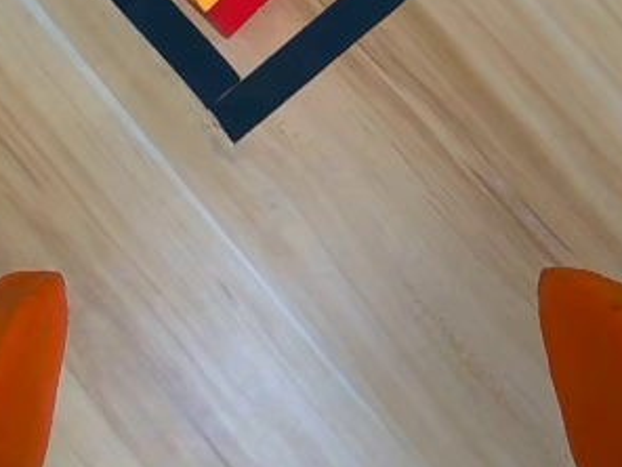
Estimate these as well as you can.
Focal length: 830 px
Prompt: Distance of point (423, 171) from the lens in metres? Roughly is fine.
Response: 0.35 metres

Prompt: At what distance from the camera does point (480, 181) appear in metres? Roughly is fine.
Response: 0.35 metres

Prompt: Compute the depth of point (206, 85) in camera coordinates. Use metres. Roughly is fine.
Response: 0.36 metres

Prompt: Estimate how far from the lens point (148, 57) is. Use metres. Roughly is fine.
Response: 0.37 metres

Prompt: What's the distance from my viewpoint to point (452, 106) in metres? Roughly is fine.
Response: 0.35 metres

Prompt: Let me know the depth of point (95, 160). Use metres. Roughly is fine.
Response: 0.36 metres

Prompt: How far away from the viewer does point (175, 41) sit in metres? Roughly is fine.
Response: 0.37 metres

